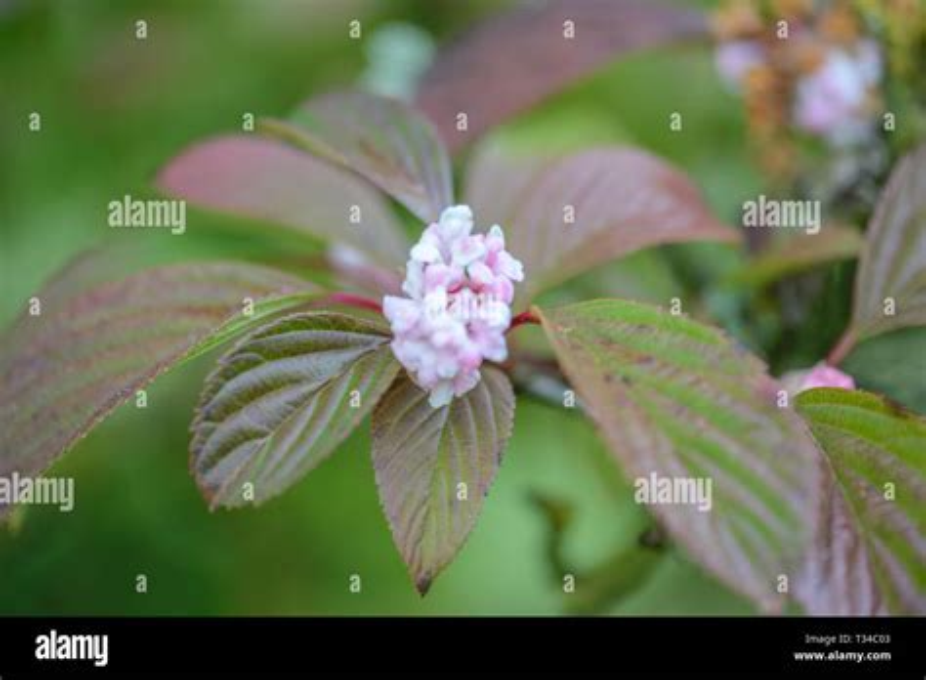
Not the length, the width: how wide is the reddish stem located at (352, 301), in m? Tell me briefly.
Looks like 0.002 m.
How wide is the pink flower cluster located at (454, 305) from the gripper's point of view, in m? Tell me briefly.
About 0.025 m, judging by the image.
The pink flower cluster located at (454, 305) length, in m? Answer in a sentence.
It's about 0.040 m long.
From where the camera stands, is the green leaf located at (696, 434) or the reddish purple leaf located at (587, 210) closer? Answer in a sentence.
The green leaf is closer to the camera.
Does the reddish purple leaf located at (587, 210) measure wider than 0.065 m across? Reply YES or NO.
NO
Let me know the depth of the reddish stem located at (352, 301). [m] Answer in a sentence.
The camera is 0.411 m from the reddish stem located at (352, 301).
